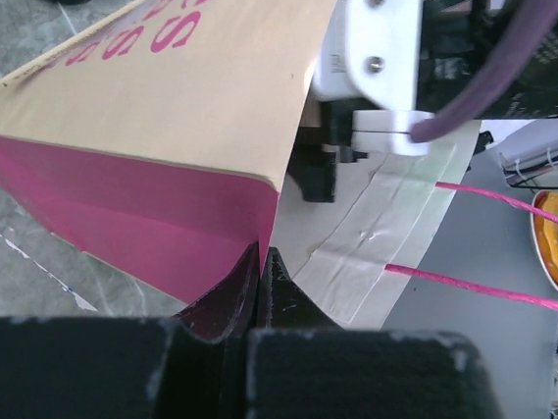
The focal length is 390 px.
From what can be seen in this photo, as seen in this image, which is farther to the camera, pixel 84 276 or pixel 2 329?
pixel 84 276

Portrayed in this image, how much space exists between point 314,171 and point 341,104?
0.071m

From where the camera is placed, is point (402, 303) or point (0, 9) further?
point (402, 303)

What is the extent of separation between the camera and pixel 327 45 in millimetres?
120

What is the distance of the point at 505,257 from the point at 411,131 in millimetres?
631

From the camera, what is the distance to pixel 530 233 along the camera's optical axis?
2.324 feet

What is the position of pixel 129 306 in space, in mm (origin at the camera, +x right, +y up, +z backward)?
(-126, -82, -324)

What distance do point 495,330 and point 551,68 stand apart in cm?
54.2

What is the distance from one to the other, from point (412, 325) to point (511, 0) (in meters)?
0.416

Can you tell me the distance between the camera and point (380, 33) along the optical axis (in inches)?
4.76

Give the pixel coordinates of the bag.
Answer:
[165, 119]

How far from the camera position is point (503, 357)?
570 millimetres

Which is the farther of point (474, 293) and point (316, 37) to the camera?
point (474, 293)

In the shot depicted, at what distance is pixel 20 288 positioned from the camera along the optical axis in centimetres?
28.7

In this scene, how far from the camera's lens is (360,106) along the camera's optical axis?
0.130m

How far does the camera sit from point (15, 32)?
337 mm

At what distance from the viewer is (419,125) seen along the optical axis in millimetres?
122

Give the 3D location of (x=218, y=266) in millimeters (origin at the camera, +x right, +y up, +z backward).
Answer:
(-27, -25, -169)
